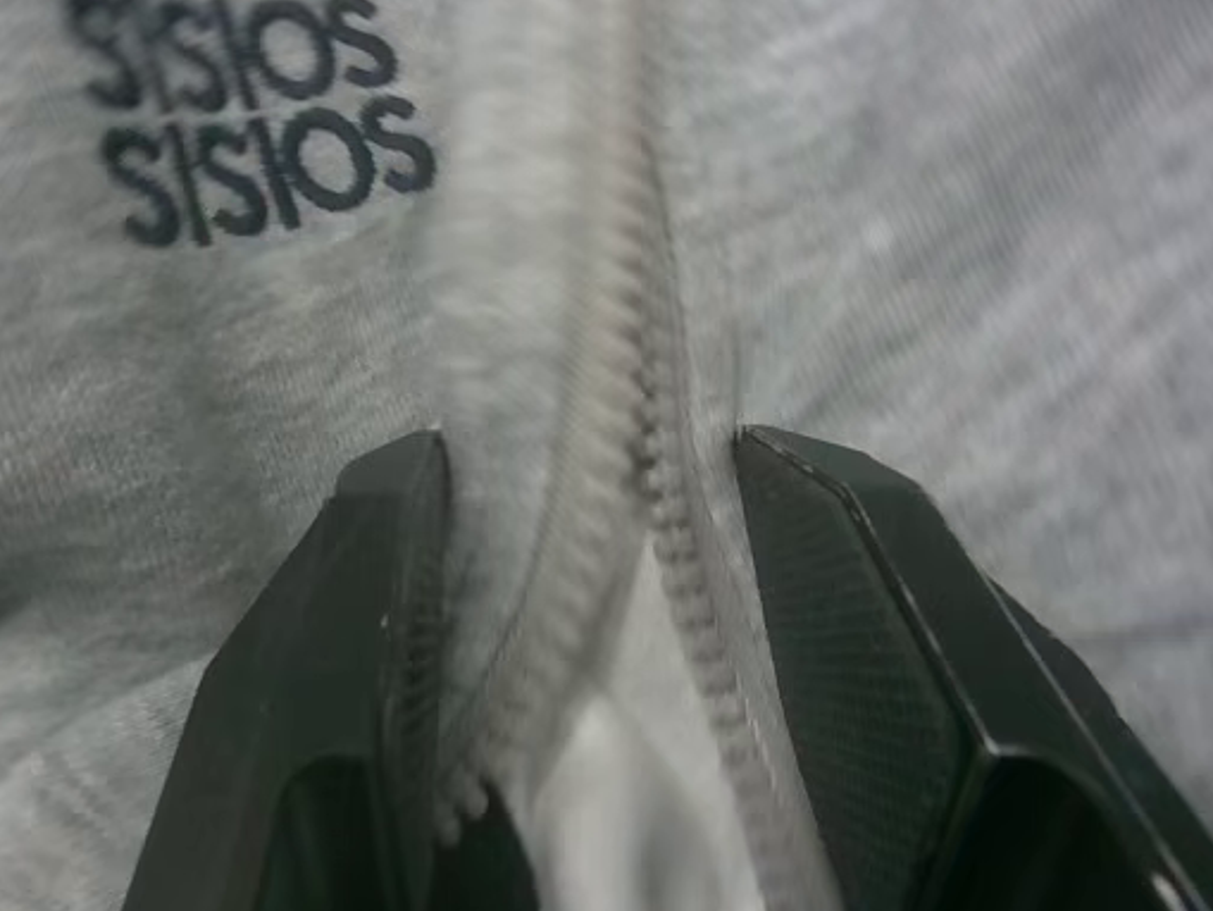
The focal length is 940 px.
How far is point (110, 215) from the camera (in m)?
0.10
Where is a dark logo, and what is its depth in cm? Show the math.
Position in the image: (227, 165)
Endpoints: (227, 0), (284, 224)
Apparent size = √((284 − 227)² + (224 − 0)²) = 231 px
True size ≈ 2.6 cm
Distance from the camera = focal length × true size ÷ apparent size = 940 × 2.6 ÷ 231 = 10.6 cm
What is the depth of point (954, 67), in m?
0.11
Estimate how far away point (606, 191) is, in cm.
10.6
